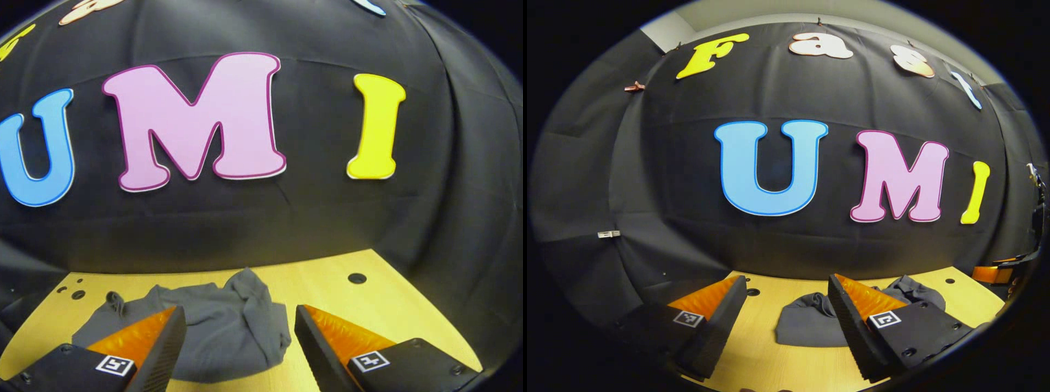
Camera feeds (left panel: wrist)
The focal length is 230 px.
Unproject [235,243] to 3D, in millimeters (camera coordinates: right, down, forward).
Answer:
(-67, 138, 546)

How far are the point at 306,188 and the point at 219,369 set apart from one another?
455mm

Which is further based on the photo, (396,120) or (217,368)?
(396,120)

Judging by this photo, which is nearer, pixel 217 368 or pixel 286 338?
pixel 217 368

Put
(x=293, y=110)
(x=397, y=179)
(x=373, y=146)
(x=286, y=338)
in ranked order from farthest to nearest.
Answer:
(x=397, y=179)
(x=373, y=146)
(x=293, y=110)
(x=286, y=338)

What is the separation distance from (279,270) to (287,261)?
0.04 m

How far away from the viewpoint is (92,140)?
0.34 metres

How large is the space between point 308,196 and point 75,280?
2.671ft

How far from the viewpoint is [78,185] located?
1.217ft

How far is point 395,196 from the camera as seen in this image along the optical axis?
21.72 inches

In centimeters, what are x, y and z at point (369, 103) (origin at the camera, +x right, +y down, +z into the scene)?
(24.7, -23.9, 41.4)

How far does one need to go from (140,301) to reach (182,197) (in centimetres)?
32.8

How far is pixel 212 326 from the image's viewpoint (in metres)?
0.38

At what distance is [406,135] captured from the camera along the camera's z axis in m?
0.46

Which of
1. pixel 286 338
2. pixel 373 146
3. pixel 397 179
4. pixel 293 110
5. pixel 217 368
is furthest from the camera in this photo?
pixel 397 179

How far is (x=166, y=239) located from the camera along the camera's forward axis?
1.646 ft

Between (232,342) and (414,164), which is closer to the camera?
(232,342)

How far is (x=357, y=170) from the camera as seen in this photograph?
19.30 inches

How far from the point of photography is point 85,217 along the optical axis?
0.42 m

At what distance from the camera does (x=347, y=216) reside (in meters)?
0.56

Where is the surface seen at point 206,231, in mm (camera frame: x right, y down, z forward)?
(-132, 95, 507)

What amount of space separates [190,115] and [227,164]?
13.3 cm

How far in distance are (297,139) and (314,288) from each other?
0.40 meters
